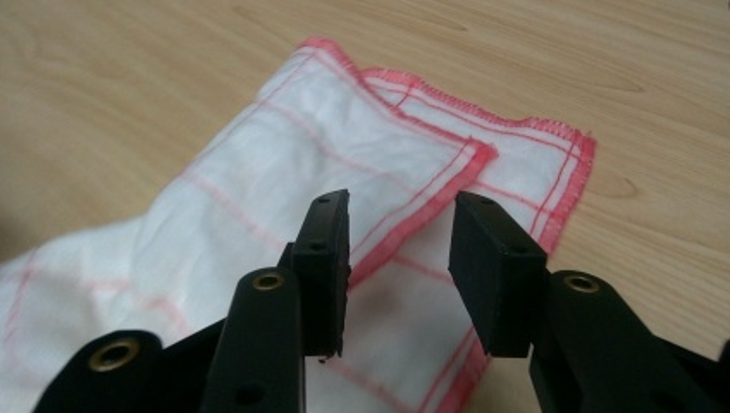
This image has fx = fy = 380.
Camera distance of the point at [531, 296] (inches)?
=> 2.9
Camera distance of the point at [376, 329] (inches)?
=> 5.2
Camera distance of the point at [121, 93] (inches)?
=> 8.4
